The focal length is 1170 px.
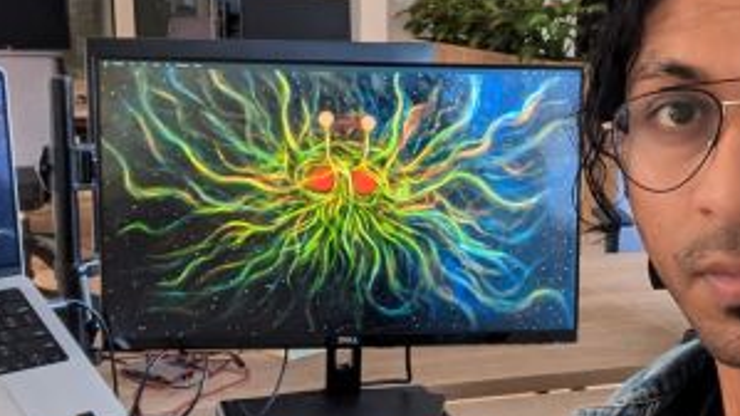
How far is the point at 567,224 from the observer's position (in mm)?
1484

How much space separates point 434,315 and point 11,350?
0.50 m

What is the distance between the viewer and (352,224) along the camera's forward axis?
4.76ft

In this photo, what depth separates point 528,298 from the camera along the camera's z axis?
1485mm

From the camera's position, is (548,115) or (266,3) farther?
(266,3)

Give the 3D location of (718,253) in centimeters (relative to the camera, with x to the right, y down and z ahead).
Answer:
(26, 3, 84)

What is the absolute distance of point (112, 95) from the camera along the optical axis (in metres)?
1.42

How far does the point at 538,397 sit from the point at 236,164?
0.77m

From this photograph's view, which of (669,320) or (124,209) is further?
(669,320)

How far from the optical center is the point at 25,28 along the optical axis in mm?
6116

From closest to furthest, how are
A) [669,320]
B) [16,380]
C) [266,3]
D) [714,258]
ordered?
[714,258], [16,380], [669,320], [266,3]

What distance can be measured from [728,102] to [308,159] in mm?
669

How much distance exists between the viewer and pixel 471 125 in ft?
4.81

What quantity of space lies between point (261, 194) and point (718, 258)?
2.36 ft

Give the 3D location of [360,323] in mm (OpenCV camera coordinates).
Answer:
(-12, 144, 1466)

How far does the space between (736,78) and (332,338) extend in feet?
2.37

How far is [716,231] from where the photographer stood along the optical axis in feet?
2.78

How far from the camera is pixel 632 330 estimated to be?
2.23 meters

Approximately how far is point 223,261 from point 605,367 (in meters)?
0.83

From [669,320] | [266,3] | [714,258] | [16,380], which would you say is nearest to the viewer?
[714,258]

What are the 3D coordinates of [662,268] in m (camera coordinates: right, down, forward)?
(0.23, 0.05, 0.92)

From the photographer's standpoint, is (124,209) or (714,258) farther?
(124,209)

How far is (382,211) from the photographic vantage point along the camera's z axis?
146cm
